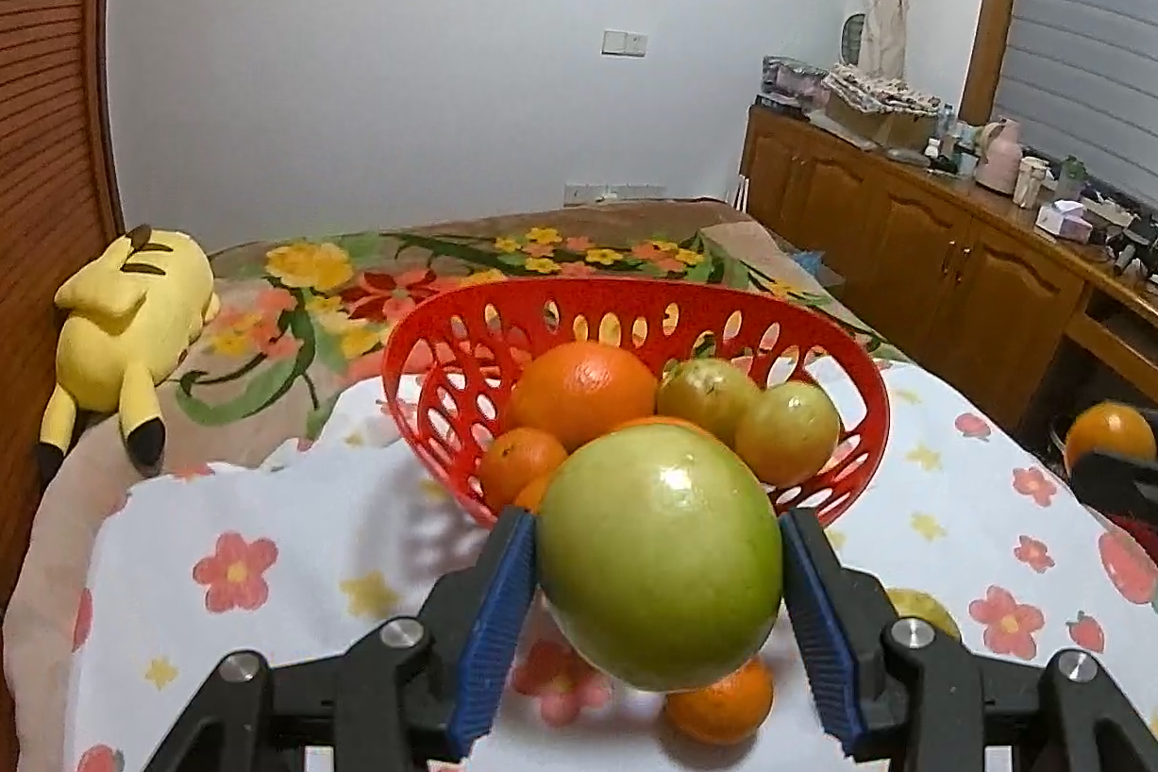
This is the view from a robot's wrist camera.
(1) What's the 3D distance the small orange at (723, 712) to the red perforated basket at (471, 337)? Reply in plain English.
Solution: I get 237 millimetres.
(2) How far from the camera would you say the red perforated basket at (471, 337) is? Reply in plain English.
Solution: Its depth is about 322 millimetres.
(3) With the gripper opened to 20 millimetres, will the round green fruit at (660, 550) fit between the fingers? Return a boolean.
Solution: False
